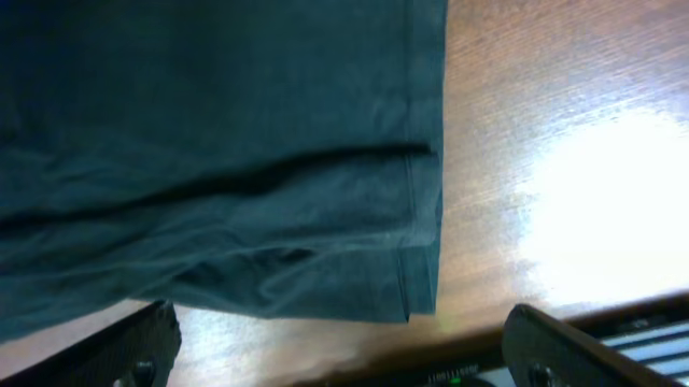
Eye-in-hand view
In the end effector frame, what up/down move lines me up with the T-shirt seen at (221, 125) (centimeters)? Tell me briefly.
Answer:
Looks like 0.6 cm up.
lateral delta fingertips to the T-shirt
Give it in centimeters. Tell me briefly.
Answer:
Roughly 9.5 cm left.
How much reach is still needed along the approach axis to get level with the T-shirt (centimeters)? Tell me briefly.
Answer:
19.7 cm more.
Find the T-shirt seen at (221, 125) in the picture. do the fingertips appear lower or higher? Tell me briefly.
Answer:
The fingertips are lower in the picture.
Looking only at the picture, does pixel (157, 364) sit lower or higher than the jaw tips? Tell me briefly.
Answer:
Pixel (157, 364) is lower in the picture.
